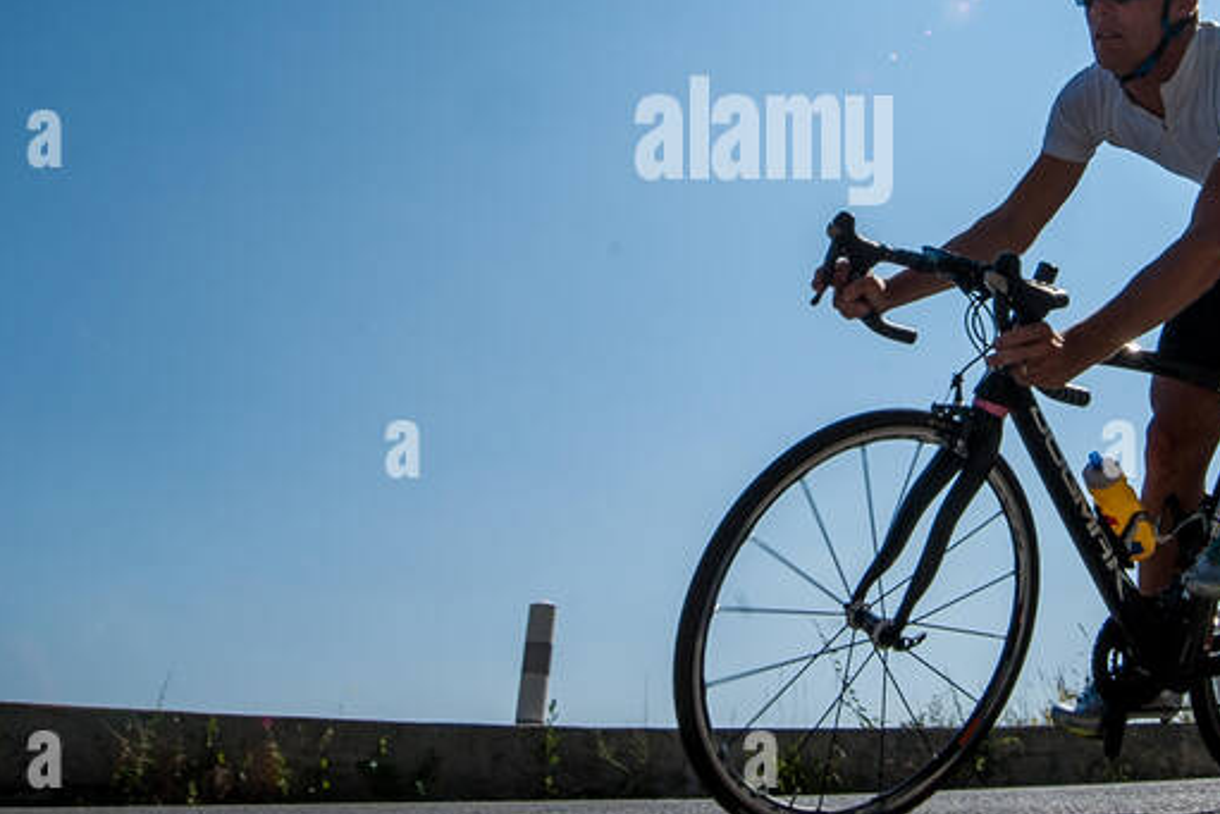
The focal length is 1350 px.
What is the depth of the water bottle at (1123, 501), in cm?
370.7
